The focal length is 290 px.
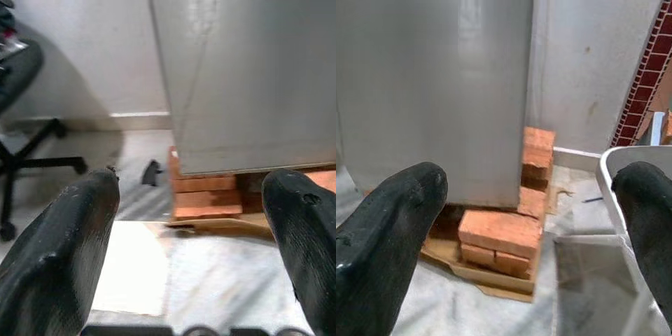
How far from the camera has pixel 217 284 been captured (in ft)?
2.625

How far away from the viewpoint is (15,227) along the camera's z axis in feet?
3.364

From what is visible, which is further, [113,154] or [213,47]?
[113,154]

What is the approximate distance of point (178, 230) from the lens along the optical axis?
3.059 feet

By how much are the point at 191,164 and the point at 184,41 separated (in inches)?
12.94

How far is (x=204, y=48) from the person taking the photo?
0.539 metres

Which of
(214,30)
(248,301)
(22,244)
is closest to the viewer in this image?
(22,244)

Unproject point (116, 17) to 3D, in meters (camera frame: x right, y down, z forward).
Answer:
(-0.177, -0.516, 0.974)

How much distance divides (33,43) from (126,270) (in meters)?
0.817

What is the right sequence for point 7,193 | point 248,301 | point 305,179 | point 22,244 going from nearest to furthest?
point 22,244 < point 305,179 < point 248,301 < point 7,193

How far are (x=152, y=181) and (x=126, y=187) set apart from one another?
0.326 ft

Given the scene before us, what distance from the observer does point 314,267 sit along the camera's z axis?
0.221 ft

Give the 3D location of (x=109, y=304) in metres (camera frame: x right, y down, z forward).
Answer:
(-0.167, 0.389, 0.808)

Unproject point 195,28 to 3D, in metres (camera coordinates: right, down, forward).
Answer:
(0.050, -0.253, 0.515)

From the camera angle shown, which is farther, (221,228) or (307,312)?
(221,228)

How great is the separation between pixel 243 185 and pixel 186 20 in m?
0.634

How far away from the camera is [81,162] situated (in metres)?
1.140

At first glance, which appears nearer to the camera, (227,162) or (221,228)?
(227,162)

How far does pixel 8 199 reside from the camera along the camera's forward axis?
1.062 meters

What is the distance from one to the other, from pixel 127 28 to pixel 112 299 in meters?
0.885

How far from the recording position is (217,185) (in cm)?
91.9

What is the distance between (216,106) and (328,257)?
1.956ft

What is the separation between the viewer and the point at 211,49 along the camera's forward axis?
53.9 centimetres
